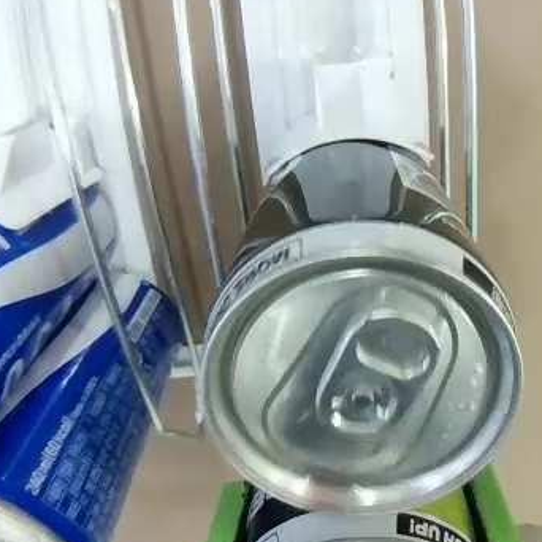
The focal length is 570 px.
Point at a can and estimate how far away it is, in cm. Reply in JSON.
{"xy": [360, 374], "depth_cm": 9.0}
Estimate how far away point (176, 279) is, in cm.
23.9
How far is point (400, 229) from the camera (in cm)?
8.8
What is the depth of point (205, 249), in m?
0.232
